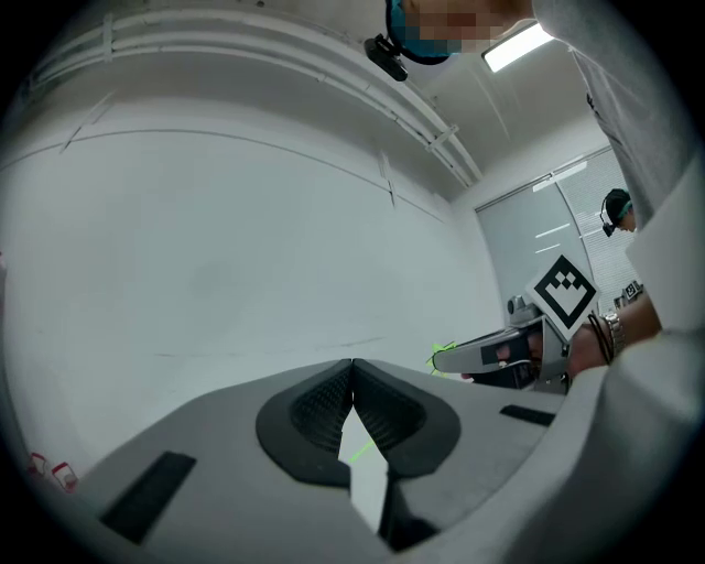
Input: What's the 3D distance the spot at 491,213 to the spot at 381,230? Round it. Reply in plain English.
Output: In the real scene, the spot at 491,213 and the spot at 381,230 are separated by 1.7 metres, point to point.
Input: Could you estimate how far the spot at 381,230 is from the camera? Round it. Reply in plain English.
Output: The scene depth at the spot at 381,230 is 1.1 metres.
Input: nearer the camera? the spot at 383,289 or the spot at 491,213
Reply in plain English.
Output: Of the spot at 383,289 and the spot at 491,213, the shallower in depth is the spot at 383,289.
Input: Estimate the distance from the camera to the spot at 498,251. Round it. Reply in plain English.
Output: The spot at 498,251 sits 1.5 metres from the camera.
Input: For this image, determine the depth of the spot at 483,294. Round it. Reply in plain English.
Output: The scene depth at the spot at 483,294 is 1.6 metres.
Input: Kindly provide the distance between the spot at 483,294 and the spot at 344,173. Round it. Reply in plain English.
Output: The straight-line distance between the spot at 483,294 and the spot at 344,173 is 1.9 metres.
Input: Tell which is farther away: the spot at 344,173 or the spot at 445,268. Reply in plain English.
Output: From the camera's viewpoint, the farther of the spot at 344,173 and the spot at 445,268 is the spot at 445,268.
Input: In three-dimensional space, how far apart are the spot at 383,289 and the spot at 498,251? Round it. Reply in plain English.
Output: The spot at 498,251 lies at a distance from the spot at 383,289 of about 1.7 metres.
